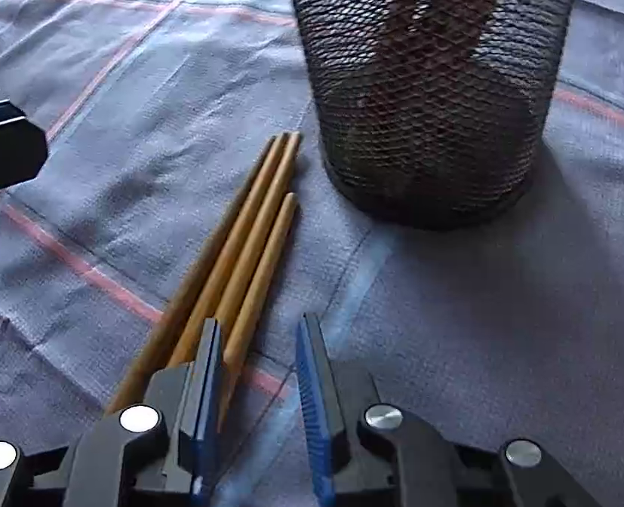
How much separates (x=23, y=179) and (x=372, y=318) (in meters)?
0.109

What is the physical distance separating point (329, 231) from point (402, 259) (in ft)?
0.085

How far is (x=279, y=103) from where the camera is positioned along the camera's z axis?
0.602ft

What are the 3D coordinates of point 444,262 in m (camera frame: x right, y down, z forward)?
(0.041, 0.003, 0.140)

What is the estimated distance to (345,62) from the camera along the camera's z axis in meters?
0.106

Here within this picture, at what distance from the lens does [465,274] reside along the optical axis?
0.450 feet

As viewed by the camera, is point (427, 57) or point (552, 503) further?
point (427, 57)

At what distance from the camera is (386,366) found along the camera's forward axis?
0.128 metres

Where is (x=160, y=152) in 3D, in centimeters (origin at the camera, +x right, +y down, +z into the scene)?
(-6.2, -4.2, 18.1)

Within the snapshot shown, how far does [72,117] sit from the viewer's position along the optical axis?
205mm

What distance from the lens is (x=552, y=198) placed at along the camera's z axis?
0.144 metres

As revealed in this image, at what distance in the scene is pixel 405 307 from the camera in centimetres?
13.5

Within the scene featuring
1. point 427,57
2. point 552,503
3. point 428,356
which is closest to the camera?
point 552,503

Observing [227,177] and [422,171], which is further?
[227,177]

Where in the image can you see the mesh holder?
(425, 37)

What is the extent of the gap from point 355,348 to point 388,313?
0.56 inches

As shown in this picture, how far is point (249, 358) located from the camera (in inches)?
5.34

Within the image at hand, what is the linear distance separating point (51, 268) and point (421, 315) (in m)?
0.137
